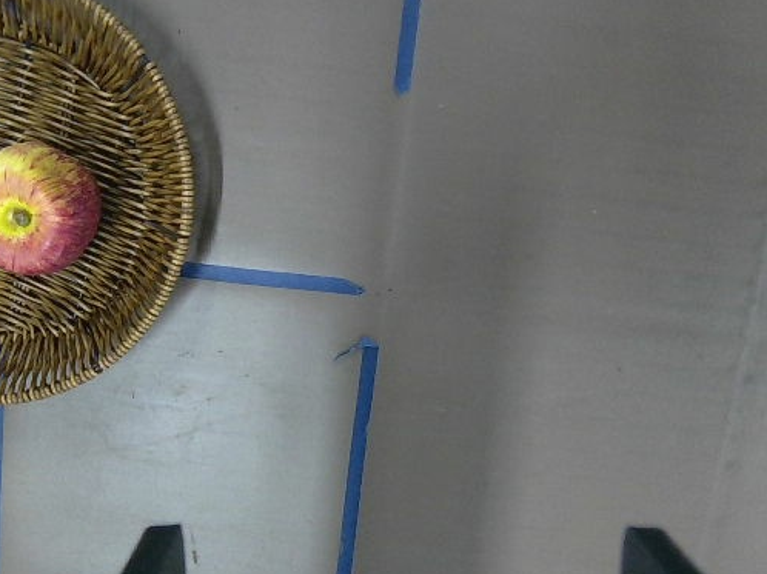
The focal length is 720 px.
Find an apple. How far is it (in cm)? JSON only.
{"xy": [33, 208], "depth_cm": 37.2}
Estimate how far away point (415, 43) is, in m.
0.425
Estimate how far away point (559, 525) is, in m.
0.480
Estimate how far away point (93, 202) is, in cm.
39.6
